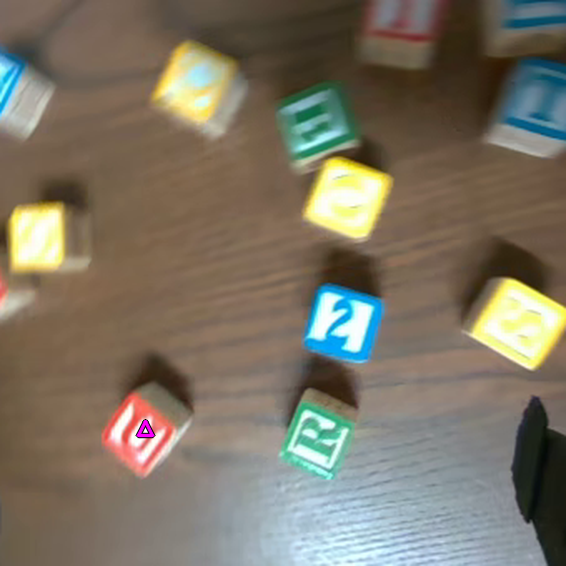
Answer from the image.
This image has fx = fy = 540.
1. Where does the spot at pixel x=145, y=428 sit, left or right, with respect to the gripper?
The side of the gripper that the spot at pixel x=145, y=428 is on is the left.
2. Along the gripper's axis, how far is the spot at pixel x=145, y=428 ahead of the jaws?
To be level with the spot at pixel x=145, y=428, the gripper must still advance 5.7 inches.
